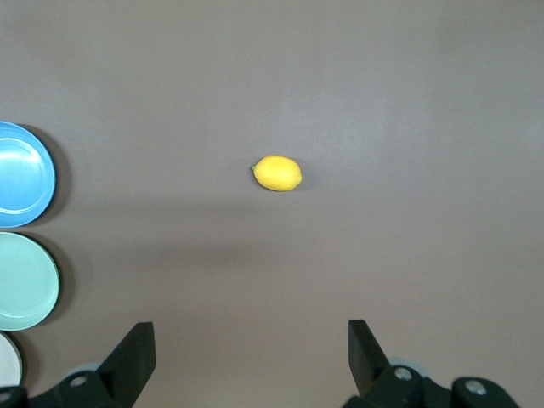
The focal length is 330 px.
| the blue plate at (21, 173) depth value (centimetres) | 61.9 |
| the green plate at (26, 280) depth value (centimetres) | 65.1 |
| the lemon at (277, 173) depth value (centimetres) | 57.4 |
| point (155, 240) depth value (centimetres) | 64.3 |
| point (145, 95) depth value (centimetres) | 60.8 |
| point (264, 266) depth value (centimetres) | 64.7 |
